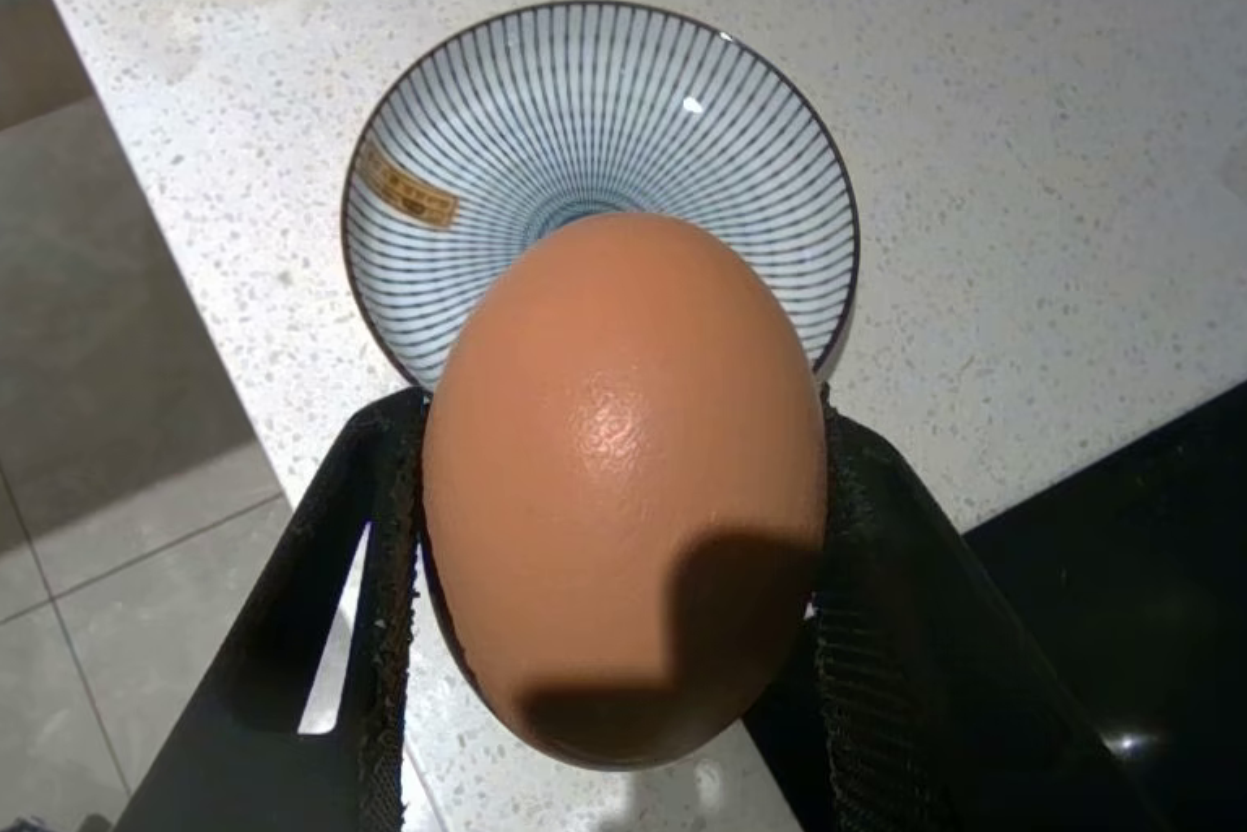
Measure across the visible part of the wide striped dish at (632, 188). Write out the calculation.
Real size ≈ 18.2 cm
Edges: (344, 203), (847, 178)
Size in pixels = √((847 − 344)² + (203 − 178)²) = 504 px
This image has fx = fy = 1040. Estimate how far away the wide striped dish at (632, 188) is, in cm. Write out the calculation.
Distance = focal length × real size ÷ size in pixels = 1040 × 18.2 ÷ 504 = 37.6 cm
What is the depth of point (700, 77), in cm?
39.0
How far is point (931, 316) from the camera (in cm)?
39.5
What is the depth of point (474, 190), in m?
0.386
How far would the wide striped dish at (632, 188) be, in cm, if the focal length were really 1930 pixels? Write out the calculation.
Distance = focal length × real size ÷ size in pixels = 1930 × 18.2 ÷ 504 = 69.7 cm
